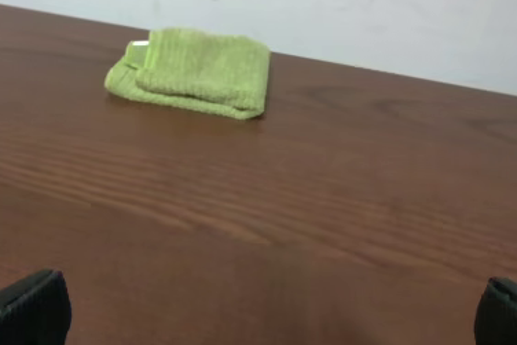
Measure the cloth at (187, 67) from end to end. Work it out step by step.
Actual size ≈ 15.9 cm
Endpoints: (123, 56), (266, 82)
Apparent size = √((266 - 123)² + (82 - 56)²) = 145 px
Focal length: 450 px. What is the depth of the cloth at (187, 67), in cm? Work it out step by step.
Depth = focal length · actual size / apparent size = 450 · 15.9 / 145 = 49.3 cm
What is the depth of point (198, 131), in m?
0.438
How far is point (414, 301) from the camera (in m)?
0.299
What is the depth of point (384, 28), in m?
0.599
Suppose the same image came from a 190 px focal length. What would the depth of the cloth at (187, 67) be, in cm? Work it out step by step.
Depth = focal length · actual size / apparent size = 190 · 15.9 / 145 = 20.8 cm
